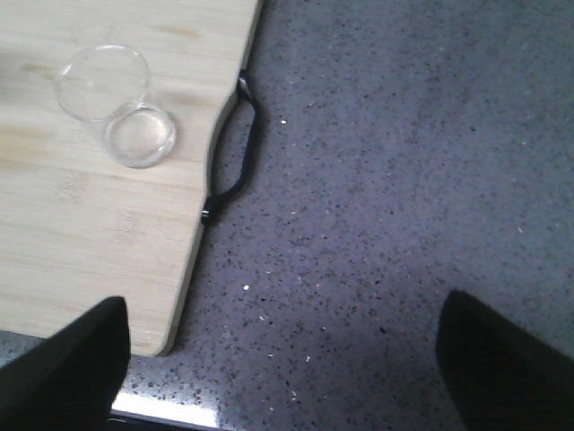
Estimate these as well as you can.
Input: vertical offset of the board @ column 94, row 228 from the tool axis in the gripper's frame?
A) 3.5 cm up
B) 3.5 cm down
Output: B) 3.5 cm down
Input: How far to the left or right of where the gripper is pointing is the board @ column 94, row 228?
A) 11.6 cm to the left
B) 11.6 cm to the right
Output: A) 11.6 cm to the left
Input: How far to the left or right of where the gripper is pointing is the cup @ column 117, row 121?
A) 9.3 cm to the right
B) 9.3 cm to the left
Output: B) 9.3 cm to the left
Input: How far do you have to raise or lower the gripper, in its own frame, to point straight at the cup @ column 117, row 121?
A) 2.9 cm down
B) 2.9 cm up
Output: B) 2.9 cm up
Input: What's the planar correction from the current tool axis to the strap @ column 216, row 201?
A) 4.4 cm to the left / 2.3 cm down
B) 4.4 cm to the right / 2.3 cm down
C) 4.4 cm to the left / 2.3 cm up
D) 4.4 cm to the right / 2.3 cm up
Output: A) 4.4 cm to the left / 2.3 cm down
